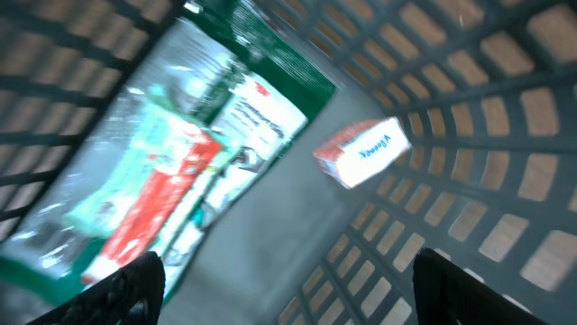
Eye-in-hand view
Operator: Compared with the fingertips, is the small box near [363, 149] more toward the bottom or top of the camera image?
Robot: The small box near [363, 149] is closer to the top edge than the fingertips.
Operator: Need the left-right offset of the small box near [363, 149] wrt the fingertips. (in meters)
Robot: Just about 0.050 meters to the right.
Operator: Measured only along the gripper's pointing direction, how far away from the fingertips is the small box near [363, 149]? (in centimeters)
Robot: About 10.7 centimeters.
